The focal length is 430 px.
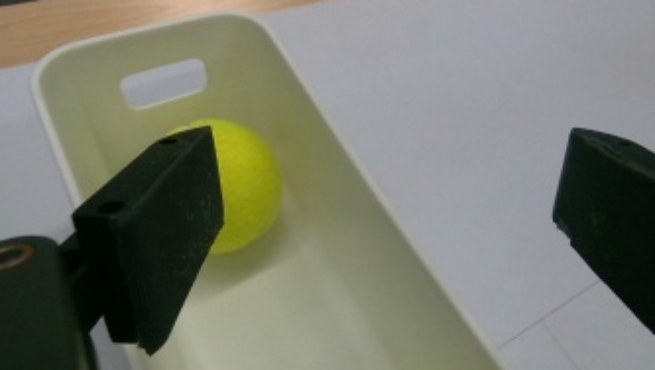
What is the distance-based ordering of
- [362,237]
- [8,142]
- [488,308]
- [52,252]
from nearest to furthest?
1. [52,252]
2. [362,237]
3. [488,308]
4. [8,142]

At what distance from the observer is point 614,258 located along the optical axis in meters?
0.078

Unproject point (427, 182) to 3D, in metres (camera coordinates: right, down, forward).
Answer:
(0.067, -0.002, 0.279)

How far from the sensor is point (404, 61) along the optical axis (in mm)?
342

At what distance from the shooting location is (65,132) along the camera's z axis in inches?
7.15

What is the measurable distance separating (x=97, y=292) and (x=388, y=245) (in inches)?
4.33

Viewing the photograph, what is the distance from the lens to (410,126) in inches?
11.97

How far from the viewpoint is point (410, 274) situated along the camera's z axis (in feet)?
0.513

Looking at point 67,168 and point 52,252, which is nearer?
point 52,252

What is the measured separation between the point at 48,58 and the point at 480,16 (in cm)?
34.2

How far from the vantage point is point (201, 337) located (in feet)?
0.705

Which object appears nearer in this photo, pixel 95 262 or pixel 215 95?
pixel 95 262

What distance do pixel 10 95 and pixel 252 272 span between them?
0.204 meters

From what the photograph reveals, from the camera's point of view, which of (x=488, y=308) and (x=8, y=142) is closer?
(x=488, y=308)

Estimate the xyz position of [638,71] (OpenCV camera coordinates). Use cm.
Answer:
(28.1, -10.3, 36.2)

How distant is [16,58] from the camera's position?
1.121 feet

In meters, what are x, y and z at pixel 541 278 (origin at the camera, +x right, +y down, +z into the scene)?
(0.129, 0.056, 0.245)

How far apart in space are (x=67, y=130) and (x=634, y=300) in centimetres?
20.3

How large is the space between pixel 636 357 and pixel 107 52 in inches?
12.20

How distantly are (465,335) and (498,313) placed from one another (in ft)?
0.363

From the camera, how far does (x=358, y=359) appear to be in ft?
0.702

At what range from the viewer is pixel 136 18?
0.376 m

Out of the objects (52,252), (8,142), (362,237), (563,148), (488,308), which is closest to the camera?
(52,252)
